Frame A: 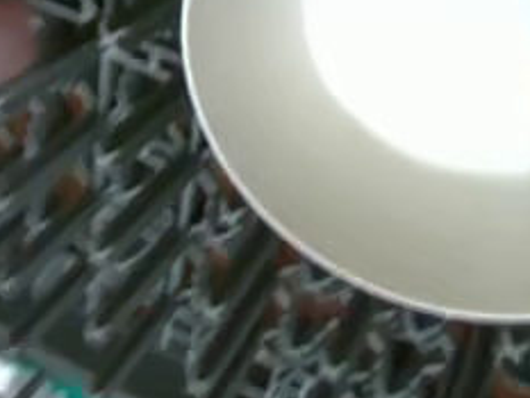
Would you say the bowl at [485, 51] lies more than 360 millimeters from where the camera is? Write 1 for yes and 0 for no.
0
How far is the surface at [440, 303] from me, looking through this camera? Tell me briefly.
Estimated at 185 millimeters.
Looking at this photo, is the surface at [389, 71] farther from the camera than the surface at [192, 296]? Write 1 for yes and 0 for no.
0
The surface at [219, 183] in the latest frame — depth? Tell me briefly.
It's 370 millimeters away.
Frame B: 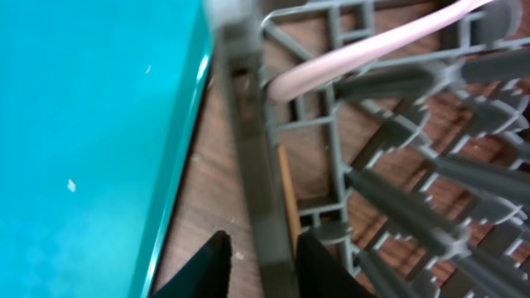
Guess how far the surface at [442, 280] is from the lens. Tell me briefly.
It's about 188 millimeters away.
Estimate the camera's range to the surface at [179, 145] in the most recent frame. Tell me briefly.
Estimated at 162 millimeters.
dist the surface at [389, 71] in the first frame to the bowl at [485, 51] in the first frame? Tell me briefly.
Looks like 26 millimeters.
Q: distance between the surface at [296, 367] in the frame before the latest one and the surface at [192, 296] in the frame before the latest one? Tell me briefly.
71 millimeters or so.
